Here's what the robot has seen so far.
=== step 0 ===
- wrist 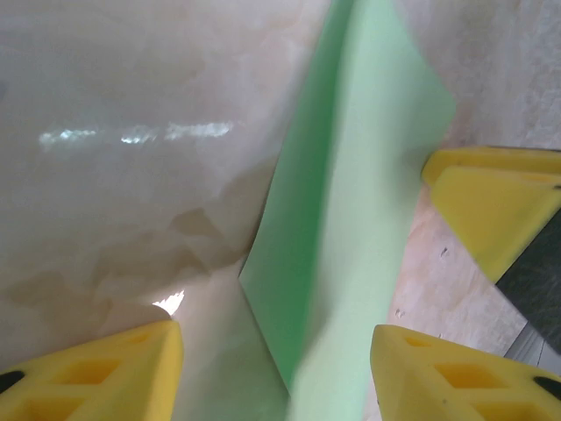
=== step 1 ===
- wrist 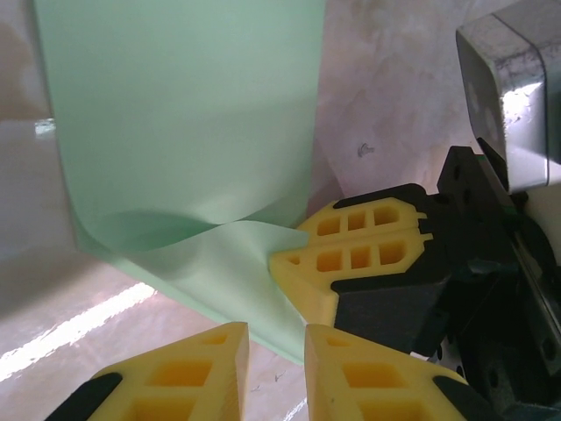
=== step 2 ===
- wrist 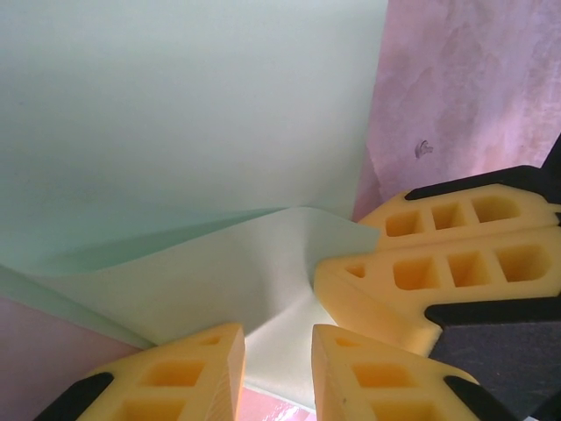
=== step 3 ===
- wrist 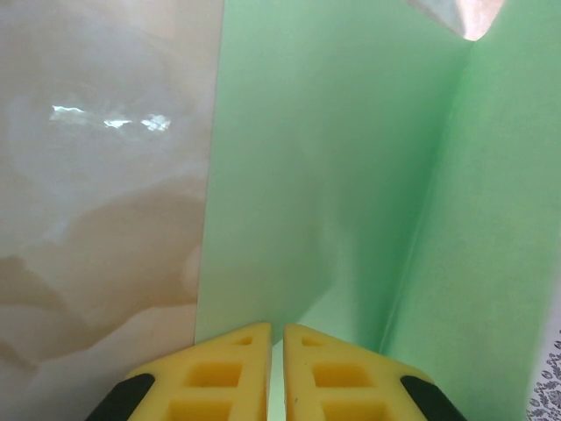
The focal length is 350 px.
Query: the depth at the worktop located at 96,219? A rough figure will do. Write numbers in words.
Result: six centimetres
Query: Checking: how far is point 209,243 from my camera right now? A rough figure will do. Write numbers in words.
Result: seven centimetres
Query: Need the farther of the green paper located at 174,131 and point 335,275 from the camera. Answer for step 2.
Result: point 335,275
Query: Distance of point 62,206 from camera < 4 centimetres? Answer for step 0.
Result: no
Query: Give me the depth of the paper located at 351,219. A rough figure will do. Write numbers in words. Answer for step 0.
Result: fourteen centimetres
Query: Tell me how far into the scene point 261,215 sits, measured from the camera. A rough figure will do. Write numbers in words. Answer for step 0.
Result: eleven centimetres
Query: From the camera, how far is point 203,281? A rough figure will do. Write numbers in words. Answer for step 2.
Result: eight centimetres
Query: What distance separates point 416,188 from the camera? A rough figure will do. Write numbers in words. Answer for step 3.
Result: twelve centimetres
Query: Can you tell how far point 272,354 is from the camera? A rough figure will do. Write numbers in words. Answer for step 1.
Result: seventeen centimetres
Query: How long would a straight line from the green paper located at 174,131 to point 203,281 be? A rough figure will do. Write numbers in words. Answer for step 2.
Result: four centimetres
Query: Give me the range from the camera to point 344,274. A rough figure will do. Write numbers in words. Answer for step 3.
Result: eleven centimetres
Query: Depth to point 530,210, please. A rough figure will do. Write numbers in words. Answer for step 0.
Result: nine centimetres
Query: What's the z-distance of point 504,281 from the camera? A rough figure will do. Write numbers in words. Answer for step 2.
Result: seven centimetres
